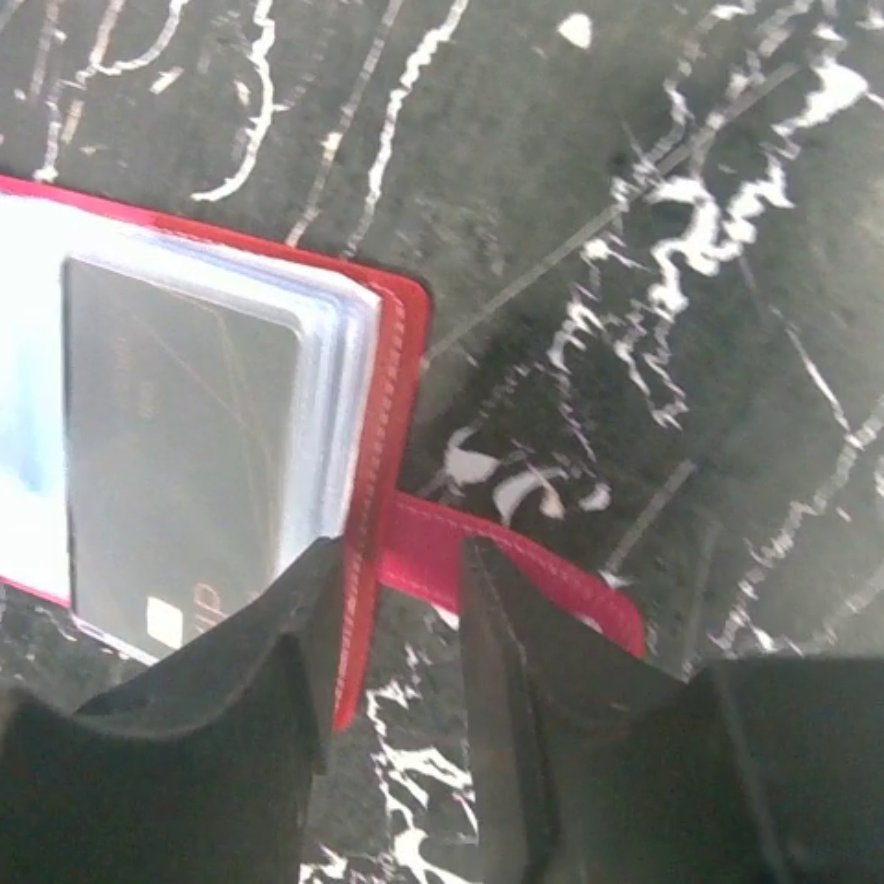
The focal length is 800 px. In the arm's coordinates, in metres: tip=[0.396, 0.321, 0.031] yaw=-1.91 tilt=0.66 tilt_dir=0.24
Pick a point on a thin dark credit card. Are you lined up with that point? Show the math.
Thin dark credit card: at (177, 360)
Where the gripper would land if lowered vertically: (417, 534)
Offset right in the picture ≈ -0.040 m
Offset up in the picture ≈ 0.035 m
Picture right, in the arm's axes = (cos(yaw), sin(yaw)) = (cos(-1.91), sin(-1.91)) = (-0.333, -0.943)
Picture up, in the arm's axes = (-sin(yaw), cos(yaw)) = (0.943, -0.333)
Move = offset right * picture right + offset up * picture up = -0.040 * (-0.333, -0.943) + 0.035 * (0.943, -0.333) = (0.046, 0.026) m
Target = tip + move = (0.396, 0.321) + (0.046, 0.026) = (0.442, 0.347) m
Distance to move = sqrt(0.046^2 + 0.026^2) = 0.053 m
Lined up (within 0.02 m)? 0.053 >= 0.02, so no
